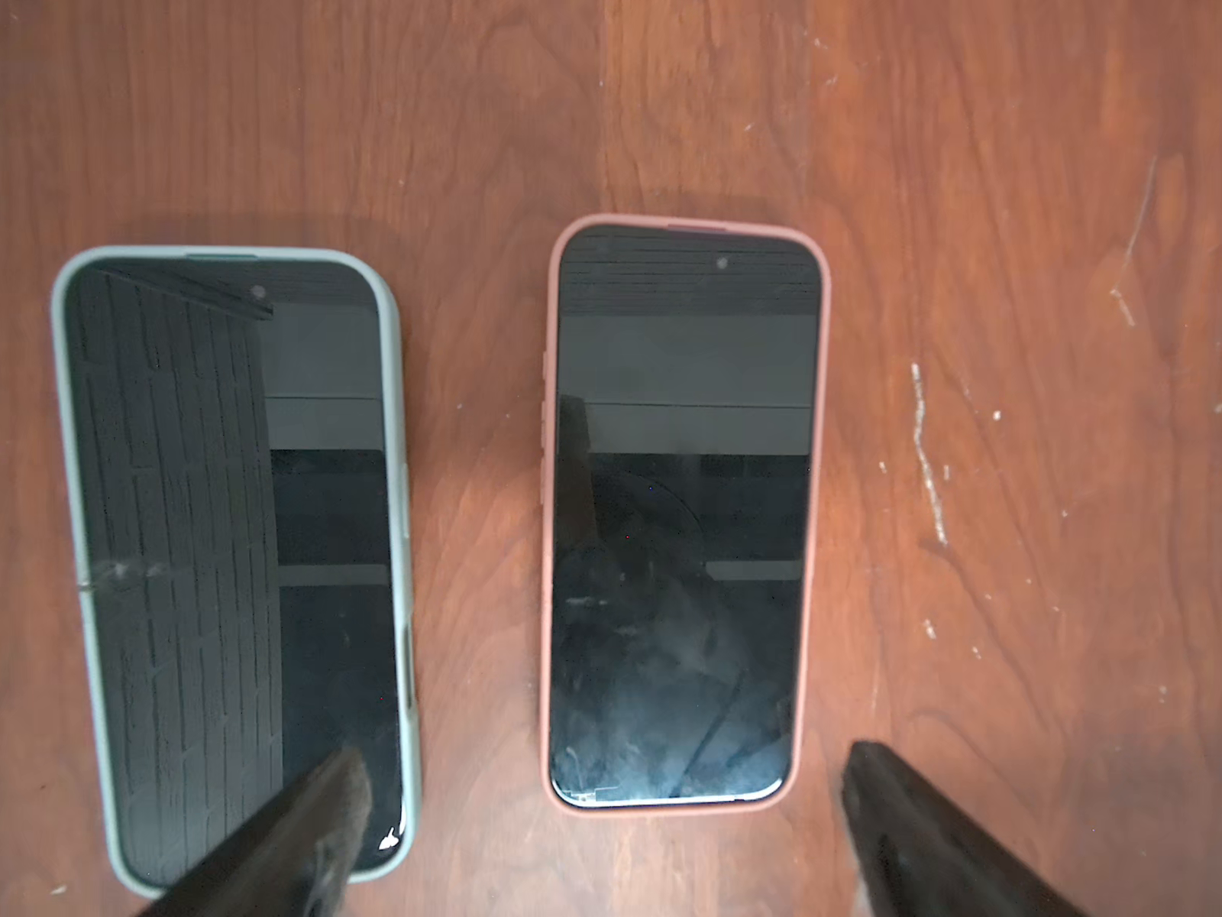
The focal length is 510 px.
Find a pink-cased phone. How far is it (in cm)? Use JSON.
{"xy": [760, 231], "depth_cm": 13.6}
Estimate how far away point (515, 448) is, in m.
0.145
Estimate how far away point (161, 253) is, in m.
0.123
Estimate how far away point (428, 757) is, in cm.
14.8
